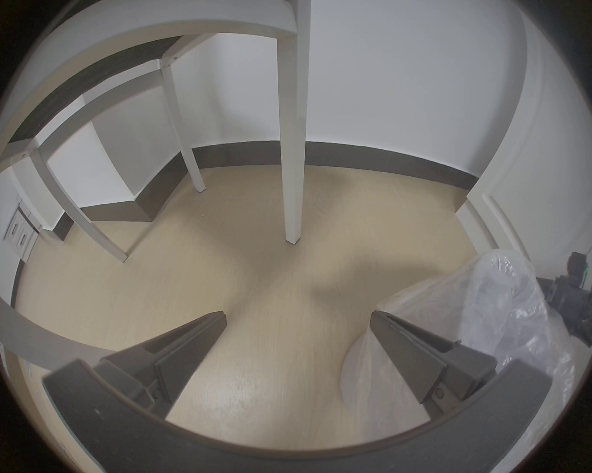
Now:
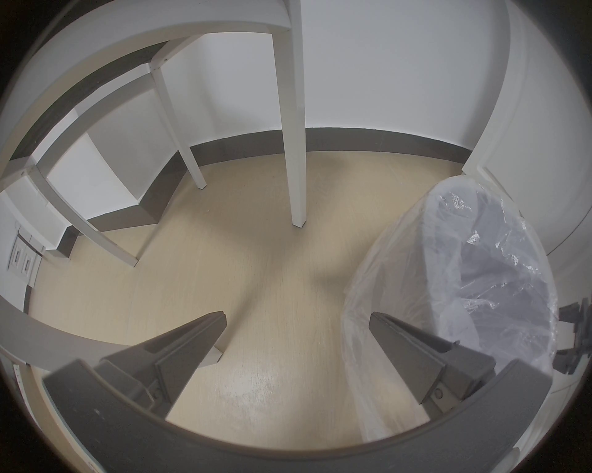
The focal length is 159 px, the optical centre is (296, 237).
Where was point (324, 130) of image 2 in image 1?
[329, 145]
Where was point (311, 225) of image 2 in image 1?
[305, 242]
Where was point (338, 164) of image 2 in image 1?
[340, 181]
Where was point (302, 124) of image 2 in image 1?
[303, 135]
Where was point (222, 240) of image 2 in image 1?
[212, 248]
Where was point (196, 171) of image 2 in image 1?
[196, 174]
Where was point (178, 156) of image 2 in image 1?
[180, 157]
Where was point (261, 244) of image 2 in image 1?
[251, 256]
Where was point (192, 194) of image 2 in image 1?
[190, 196]
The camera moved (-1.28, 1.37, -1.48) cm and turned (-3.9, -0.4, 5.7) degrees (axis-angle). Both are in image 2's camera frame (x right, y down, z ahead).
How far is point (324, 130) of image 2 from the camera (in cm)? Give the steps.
Match in image 1: (329, 145)
Lens distortion: too large to triangulate
Depth ≈ 49.6 cm
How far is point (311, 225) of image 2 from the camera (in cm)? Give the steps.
Match in image 1: (305, 242)
Lens distortion: small
Without the rotation = (305, 242) rotated by (3.9, 0.4, -5.7) degrees = (306, 230)
Shift in x = 306 - 311 = -5 px, too small to triangulate
Depth ≈ 38.4 cm
